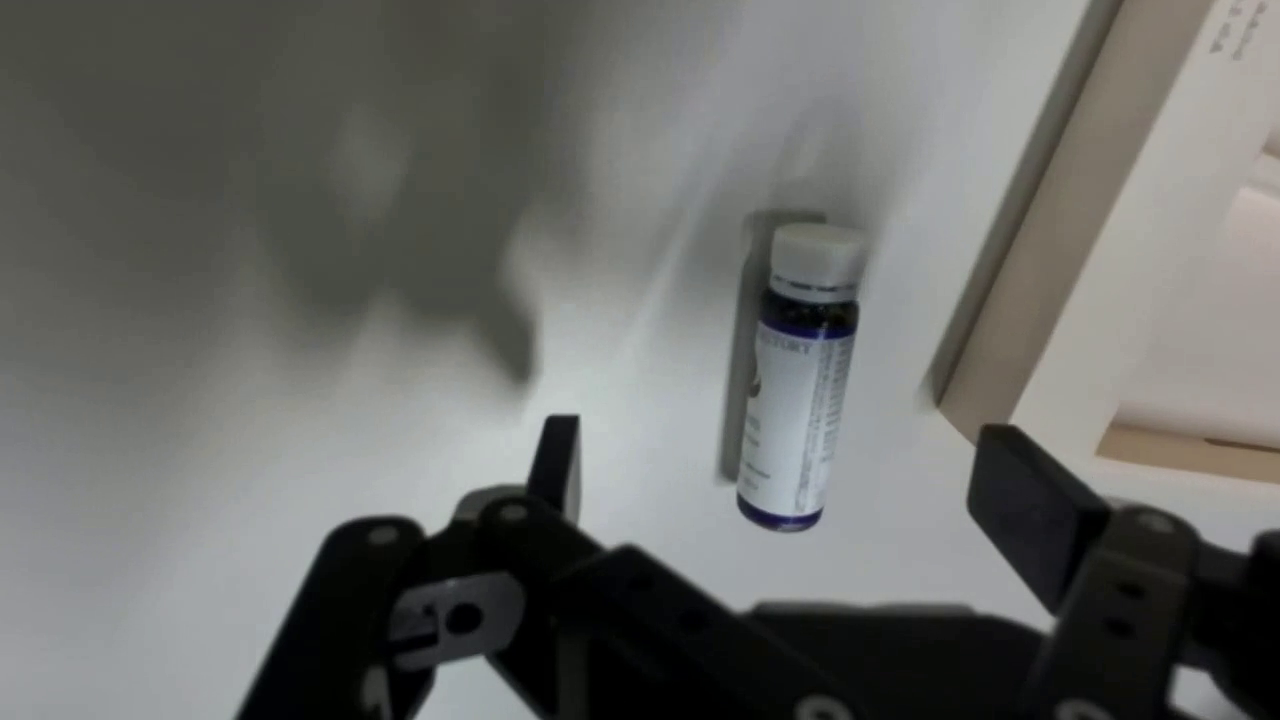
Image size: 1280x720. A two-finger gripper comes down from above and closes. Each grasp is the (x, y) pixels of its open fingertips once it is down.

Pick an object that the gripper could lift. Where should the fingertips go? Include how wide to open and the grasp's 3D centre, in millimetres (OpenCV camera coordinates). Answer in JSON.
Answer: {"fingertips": [[711, 379], [857, 373]], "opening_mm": 45, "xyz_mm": [40, 4, 204]}

